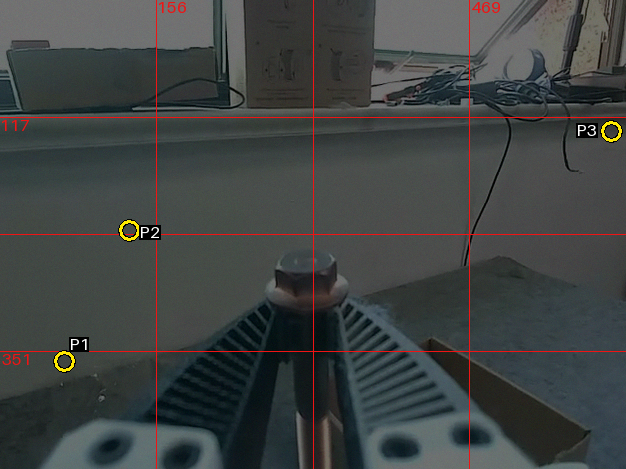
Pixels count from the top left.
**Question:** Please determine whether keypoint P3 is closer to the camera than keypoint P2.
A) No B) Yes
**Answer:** A) No

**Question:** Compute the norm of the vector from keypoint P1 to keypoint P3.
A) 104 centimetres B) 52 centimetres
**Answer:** A) 104 centimetres

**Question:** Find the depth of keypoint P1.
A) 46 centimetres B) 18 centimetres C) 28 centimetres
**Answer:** A) 46 centimetres

